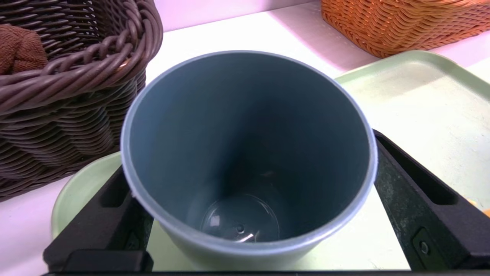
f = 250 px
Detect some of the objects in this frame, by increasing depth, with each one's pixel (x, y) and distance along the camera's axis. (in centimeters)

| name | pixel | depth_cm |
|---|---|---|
| dark brown wicker basket | [56, 119] | 11.6 |
| brown cloth | [21, 49] | 15.0 |
| light green tray | [437, 111] | 23.2 |
| orange wicker basket | [381, 28] | 25.2 |

